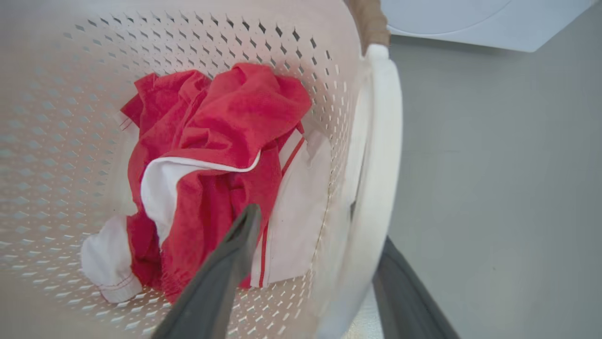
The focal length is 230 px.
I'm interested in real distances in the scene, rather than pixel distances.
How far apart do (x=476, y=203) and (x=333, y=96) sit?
151mm

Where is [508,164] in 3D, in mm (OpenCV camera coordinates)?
(172, -3, 185)

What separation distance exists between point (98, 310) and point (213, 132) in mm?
151

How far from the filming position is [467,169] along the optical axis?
192mm

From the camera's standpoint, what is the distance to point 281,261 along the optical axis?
0.644ft

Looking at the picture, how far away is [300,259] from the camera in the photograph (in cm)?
19.3

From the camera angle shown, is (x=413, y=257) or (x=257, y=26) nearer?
(x=257, y=26)

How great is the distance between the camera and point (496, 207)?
0.608 ft

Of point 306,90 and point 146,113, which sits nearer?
point 306,90

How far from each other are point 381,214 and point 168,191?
0.434 feet

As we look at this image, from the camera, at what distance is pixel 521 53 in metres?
0.187

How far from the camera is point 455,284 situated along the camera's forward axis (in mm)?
189

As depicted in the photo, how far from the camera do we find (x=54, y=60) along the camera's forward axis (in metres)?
0.185

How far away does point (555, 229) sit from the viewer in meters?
0.174

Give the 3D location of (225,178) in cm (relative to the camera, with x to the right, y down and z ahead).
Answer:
(-5.1, 0.7, 15.9)

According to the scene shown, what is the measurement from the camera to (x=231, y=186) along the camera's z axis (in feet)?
0.523

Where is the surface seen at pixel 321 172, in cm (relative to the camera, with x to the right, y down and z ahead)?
(1.8, 0.4, 19.3)

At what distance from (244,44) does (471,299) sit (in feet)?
0.878

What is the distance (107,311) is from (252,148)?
155 mm

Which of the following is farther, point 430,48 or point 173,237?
point 430,48

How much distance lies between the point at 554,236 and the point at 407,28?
8.17 inches
